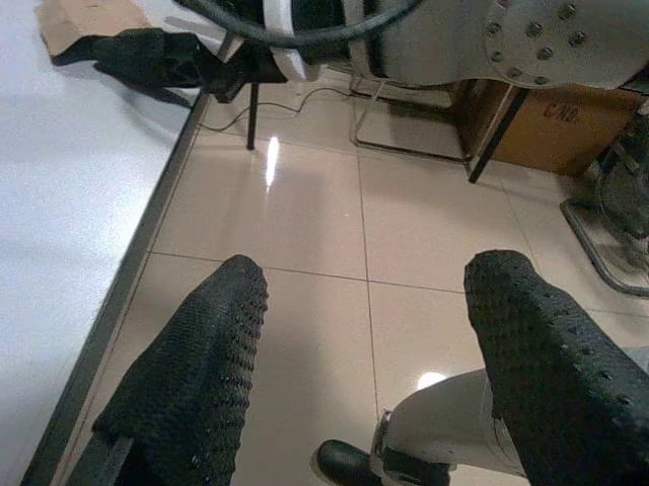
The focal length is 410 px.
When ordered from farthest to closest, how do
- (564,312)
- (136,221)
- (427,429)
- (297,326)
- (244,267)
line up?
(297,326), (427,429), (136,221), (244,267), (564,312)

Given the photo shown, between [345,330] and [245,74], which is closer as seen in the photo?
[245,74]

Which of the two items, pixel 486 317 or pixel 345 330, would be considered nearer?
pixel 486 317

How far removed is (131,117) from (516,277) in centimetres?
19.5

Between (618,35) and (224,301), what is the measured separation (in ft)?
0.533

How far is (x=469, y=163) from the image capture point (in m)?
1.528

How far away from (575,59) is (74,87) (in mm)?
229

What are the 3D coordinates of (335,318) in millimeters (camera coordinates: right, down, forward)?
(16, 179, 971)

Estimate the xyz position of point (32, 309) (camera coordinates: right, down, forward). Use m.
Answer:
(-0.100, 0.023, 0.139)

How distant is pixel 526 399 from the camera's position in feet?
0.235

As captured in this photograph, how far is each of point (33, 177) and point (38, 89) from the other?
0.203 ft

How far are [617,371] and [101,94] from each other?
0.779 ft

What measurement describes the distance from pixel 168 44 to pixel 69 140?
0.210ft

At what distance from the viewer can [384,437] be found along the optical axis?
1.828 feet

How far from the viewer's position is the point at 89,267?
0.152m

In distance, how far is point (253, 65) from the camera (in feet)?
0.688

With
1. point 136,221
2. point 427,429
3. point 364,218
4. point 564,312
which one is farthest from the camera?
point 364,218

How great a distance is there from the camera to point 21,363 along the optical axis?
0.420 ft

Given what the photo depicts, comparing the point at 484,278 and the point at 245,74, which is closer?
the point at 484,278

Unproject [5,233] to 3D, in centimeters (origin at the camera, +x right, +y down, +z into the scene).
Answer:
(-12.0, -0.3, 15.3)

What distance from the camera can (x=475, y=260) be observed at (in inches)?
3.93

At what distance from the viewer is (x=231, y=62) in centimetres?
20.9

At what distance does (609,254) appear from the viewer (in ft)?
4.423
